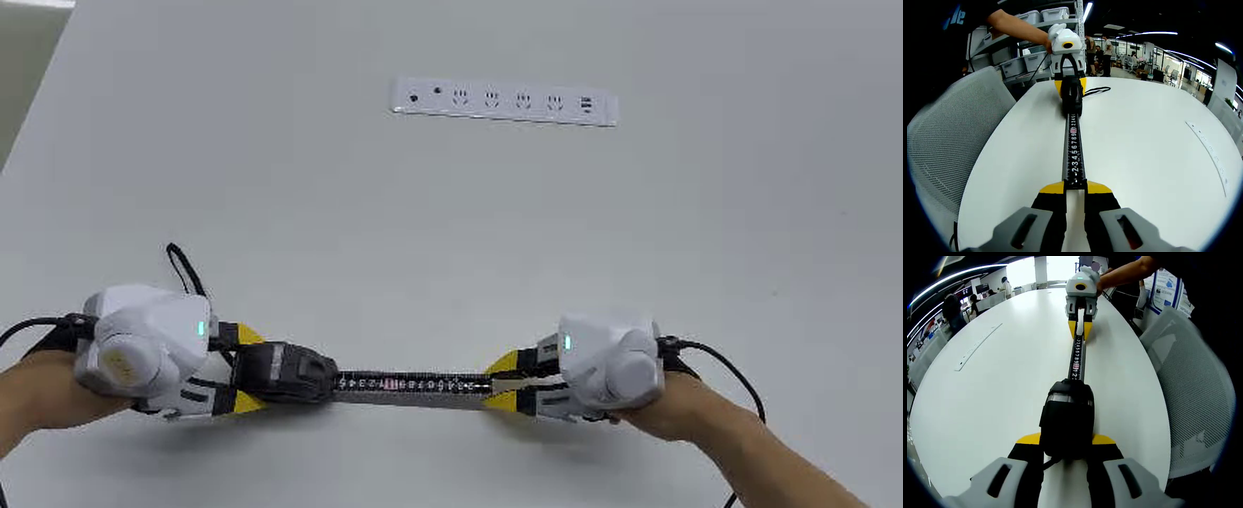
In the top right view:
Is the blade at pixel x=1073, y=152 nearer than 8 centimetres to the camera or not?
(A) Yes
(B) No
B
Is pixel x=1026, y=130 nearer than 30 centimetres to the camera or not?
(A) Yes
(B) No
A
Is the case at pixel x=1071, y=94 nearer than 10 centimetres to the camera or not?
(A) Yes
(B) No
B
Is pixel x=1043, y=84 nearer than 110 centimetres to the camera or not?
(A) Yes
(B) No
A
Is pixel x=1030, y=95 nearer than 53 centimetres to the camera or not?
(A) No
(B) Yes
B
